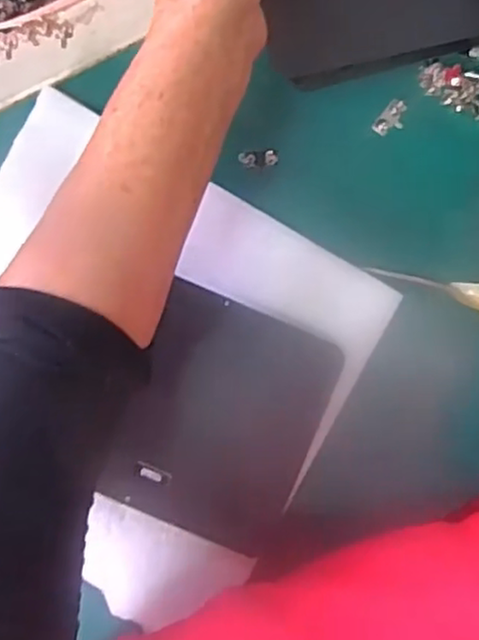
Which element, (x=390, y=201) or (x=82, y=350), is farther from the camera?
(x=390, y=201)

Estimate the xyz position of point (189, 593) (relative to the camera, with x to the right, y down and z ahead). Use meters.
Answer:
(-0.023, 0.133, 0.383)

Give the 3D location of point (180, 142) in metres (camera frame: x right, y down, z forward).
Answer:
(-0.023, -0.070, 0.261)

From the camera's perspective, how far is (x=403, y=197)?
1.195ft

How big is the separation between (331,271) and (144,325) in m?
0.12

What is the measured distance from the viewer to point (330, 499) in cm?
37.2

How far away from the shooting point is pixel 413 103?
34.8cm

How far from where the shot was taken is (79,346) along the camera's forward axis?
9.76 inches

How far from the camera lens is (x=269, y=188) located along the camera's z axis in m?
0.37

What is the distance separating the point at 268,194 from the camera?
367 mm

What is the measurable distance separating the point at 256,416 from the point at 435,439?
3.81 inches

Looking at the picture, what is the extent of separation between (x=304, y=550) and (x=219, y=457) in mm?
62

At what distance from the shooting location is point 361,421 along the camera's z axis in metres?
0.37

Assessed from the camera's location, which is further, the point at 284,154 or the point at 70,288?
the point at 284,154

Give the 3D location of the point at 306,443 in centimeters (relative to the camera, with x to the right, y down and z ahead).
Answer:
(3.6, 6.0, 36.9)

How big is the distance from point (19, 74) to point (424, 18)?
0.750ft

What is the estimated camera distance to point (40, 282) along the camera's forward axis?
244 mm

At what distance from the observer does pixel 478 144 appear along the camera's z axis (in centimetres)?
35.1

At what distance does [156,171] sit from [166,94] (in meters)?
0.03

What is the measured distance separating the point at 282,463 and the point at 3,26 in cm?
27.8
